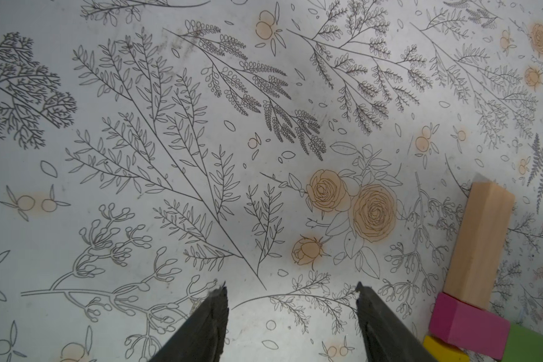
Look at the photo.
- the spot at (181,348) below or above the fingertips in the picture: Below.
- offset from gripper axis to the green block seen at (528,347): Right: 196 millimeters, down: 102 millimeters.
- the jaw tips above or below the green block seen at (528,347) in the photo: Above.
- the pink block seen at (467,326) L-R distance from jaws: Right: 130 millimeters.
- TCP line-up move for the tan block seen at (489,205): Right: 154 millimeters, up: 0 millimeters.
